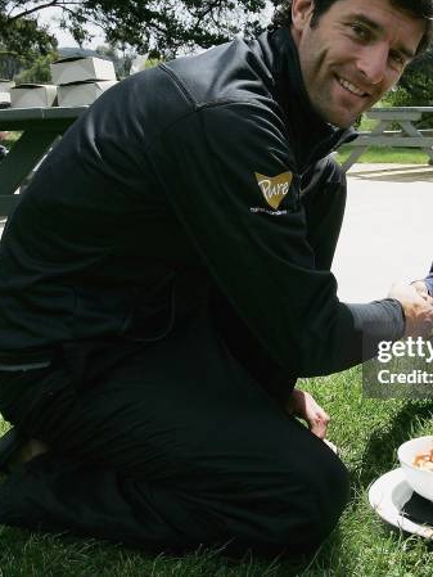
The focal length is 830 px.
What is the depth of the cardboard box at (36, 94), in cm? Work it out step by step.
Opposite edges: (10, 97), (57, 96)
True size ≈ 24.6 cm
Apparent size = √((57 - 10)² + (97 - 96)²) = 47 px
Depth = focal length · true size / apparent size = 830 · 24.6 / 47 = 434.4 cm
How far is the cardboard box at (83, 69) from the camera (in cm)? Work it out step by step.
Opposite edges: (50, 73), (114, 67)
True size ≈ 33.9 cm
Apparent size = √((114 - 50)² + (73 - 67)²) = 64 px
Depth = focal length · true size / apparent size = 830 · 33.9 / 64 = 439.6 cm
